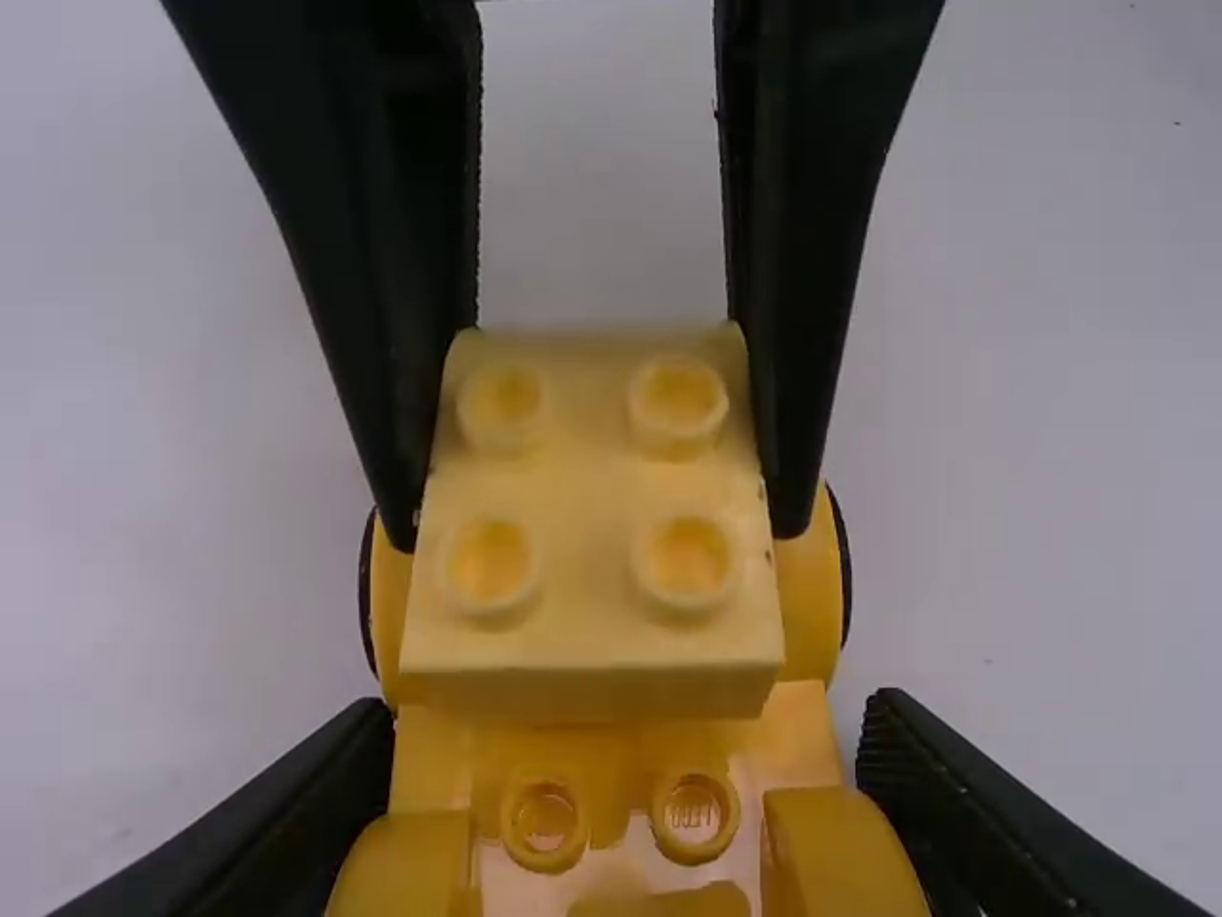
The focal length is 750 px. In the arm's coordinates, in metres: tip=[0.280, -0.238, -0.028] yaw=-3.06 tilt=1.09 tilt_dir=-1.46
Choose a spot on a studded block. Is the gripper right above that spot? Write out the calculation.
Studded block: at (590, 574)
Spot straight below the gripper: (631, 736)
Gap right in the picture: about -0.003 m
Gap up in the picture: about 0.005 m
Picture right, in the arm's axes = (cos(yaw), sin(yaw)) = (cos(-3.06), sin(-3.06)) = (-0.997, -0.082)
Picture up, in the arm's axes = (-sin(yaw), cos(yaw)) = (0.082, -0.997)
Move = gap right * picture right + gap up * picture up = -0.003 * (-0.997, -0.082) + 0.005 * (0.082, -0.997) = (0.003, -0.005) m
New position = tip + move = (0.280, -0.238) + (0.003, -0.005) = (0.283, -0.243) m
Length of the move = sqrt(0.003^2 + (-0.005)^2) = 0.006 m
Lined up (within 0.02 m)? 0.006 < 0.02, so yes
